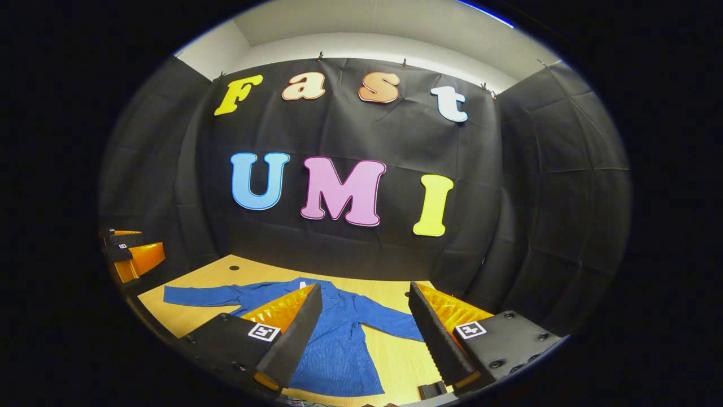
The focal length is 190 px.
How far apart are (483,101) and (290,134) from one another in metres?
1.150

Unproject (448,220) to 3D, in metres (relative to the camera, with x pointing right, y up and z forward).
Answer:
(0.417, -0.068, 0.817)

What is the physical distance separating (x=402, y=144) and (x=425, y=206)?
0.343 metres

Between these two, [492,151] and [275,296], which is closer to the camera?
[275,296]

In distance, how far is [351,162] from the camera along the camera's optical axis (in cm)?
78.2

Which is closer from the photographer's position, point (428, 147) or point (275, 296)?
point (275, 296)

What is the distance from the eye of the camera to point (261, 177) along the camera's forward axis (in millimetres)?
774

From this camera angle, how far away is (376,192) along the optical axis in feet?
2.616

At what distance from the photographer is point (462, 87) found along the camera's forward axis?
73.8 centimetres

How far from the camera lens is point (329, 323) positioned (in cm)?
45.6

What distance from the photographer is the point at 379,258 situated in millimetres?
846

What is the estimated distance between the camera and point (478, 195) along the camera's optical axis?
80.3 centimetres

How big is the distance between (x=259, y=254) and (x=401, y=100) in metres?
1.177

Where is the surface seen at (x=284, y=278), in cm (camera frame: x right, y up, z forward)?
(-37.2, -38.1, 75.1)

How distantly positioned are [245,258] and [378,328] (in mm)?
836

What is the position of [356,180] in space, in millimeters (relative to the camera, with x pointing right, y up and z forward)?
(-27, 139, 790)

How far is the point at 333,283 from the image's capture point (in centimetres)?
77.8

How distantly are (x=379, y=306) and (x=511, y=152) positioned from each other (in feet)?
3.612

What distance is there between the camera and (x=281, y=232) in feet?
2.722

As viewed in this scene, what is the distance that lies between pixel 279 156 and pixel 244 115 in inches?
15.16

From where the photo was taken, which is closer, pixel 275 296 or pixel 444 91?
pixel 275 296
